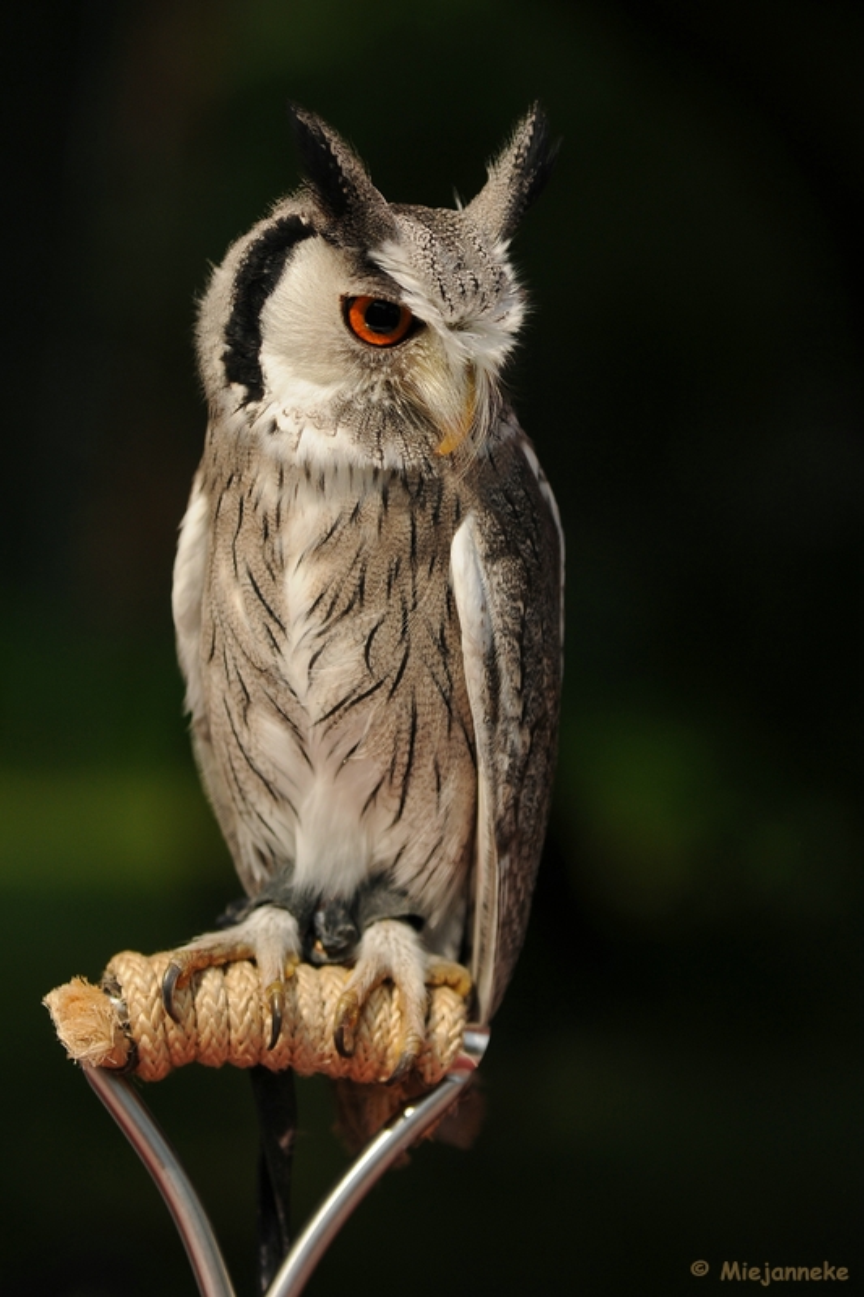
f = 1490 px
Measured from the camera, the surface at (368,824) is 15 in away.
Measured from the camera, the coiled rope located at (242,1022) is 14 in away.
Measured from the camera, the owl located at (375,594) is 14 in away.
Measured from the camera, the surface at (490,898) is 15 in away.
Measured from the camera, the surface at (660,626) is 19 in away.
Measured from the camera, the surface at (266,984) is 14 in away.
